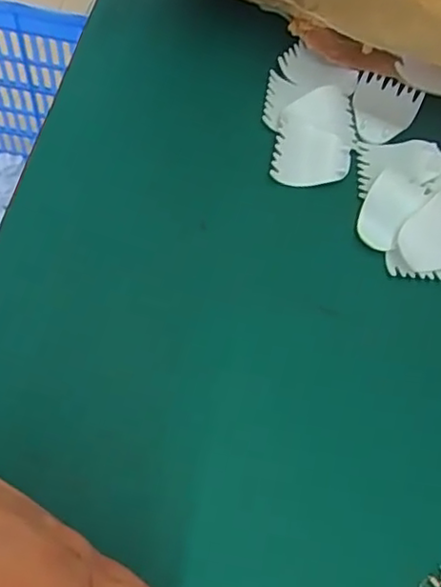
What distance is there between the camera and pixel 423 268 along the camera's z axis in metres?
0.333

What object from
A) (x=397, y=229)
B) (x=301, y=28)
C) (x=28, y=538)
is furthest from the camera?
(x=301, y=28)

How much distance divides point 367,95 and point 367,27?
0.054 metres

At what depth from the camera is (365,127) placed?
0.368 metres

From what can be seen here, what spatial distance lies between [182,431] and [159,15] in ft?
0.847

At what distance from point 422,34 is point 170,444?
268mm

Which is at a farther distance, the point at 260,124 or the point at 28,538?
the point at 260,124

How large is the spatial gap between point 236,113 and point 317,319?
13.1 cm

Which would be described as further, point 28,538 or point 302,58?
point 302,58

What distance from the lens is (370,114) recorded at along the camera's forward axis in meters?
0.374

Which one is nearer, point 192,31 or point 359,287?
point 359,287

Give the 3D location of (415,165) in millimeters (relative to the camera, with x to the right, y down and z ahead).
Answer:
(108, -71, 348)

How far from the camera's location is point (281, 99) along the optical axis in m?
0.368

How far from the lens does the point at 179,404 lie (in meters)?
0.382

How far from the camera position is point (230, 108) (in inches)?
14.54

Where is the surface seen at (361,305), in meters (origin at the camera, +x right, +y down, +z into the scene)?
(0.077, 0.006, 0.344)

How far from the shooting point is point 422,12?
30.1cm

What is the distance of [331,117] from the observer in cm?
36.2

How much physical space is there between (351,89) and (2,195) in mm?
827

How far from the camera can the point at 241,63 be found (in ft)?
1.231

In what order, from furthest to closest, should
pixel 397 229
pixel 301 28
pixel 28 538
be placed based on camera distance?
pixel 301 28 → pixel 397 229 → pixel 28 538

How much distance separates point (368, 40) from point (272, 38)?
63mm

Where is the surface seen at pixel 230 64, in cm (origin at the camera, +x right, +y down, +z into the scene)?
(0.6, -13.9, 37.4)
